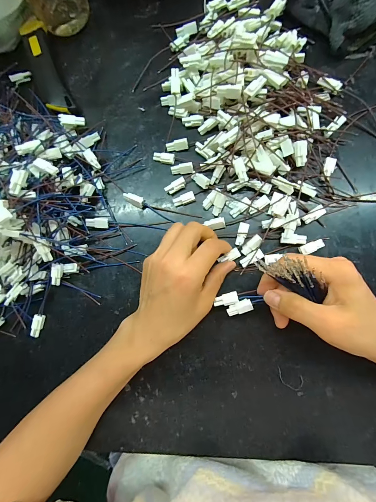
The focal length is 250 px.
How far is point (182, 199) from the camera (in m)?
0.284
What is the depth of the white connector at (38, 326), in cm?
28.9
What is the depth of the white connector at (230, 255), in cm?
27.2
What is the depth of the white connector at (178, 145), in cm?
29.4
